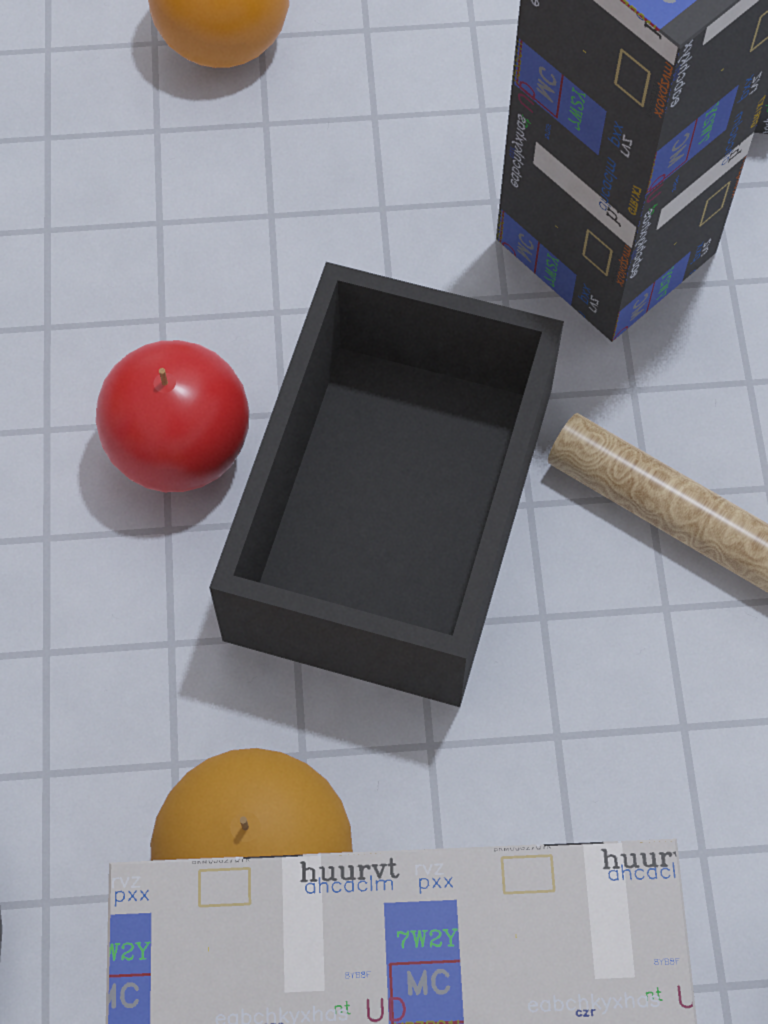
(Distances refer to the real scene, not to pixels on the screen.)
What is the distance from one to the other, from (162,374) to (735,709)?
0.27 m

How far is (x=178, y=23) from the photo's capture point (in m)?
0.82

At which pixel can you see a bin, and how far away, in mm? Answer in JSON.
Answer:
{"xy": [387, 483], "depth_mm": 768}

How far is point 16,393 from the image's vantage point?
0.79m

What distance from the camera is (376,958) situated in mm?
492

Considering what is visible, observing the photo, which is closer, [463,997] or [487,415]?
[463,997]

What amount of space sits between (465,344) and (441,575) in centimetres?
10.0

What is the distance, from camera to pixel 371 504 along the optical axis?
76.4cm

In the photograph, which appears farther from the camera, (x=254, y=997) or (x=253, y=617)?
(x=253, y=617)

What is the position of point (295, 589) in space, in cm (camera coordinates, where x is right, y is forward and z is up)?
(-3.7, 74.8, -3.3)

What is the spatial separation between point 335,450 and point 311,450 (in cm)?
1.0

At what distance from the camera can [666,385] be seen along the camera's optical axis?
0.79m

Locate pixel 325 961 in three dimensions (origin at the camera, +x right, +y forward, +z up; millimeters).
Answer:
(-16, 492, -125)

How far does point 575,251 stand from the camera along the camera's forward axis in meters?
0.77

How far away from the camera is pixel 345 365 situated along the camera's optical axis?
0.79 meters

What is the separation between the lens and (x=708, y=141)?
70.1 cm

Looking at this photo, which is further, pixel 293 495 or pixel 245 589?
pixel 293 495

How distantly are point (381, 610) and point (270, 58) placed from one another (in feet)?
0.96
